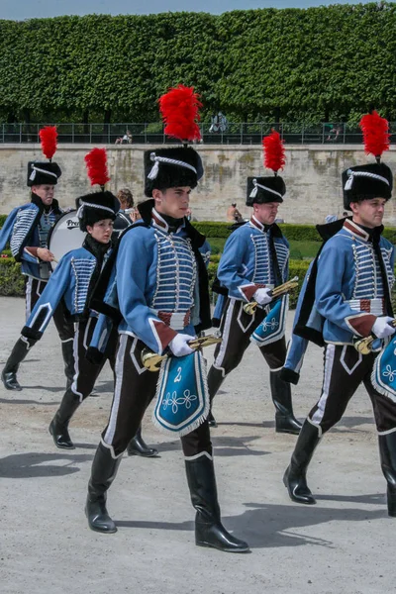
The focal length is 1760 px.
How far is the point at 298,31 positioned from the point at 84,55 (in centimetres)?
1025

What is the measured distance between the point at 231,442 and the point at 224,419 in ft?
3.92

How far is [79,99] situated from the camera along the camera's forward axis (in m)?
68.2

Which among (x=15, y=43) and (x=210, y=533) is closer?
(x=210, y=533)

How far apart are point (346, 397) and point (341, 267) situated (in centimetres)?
66

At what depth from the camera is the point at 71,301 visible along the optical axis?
11498mm

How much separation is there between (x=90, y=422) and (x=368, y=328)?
403 cm

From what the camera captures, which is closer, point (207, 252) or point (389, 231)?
point (207, 252)

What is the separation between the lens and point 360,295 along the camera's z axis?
29.5 feet

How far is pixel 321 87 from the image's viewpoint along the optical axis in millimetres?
60485

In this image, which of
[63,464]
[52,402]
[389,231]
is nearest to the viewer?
[63,464]

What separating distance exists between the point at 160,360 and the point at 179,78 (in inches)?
2297

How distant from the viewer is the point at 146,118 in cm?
6854

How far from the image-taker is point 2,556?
24.9ft

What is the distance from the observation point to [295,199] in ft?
182

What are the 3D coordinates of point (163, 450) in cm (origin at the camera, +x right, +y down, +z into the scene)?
(-21, 97, 1106)

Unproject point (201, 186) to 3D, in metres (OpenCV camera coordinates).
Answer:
(0.11, -3.59, 57.39)

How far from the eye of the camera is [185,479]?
32.0 ft

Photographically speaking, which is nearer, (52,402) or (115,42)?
(52,402)

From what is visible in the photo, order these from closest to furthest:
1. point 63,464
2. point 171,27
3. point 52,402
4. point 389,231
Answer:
1. point 63,464
2. point 52,402
3. point 389,231
4. point 171,27

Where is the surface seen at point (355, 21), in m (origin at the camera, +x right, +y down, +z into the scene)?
(5.43, -9.49, 60.68)

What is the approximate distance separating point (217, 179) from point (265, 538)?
4971 centimetres

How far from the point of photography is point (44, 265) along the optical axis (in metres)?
14.5
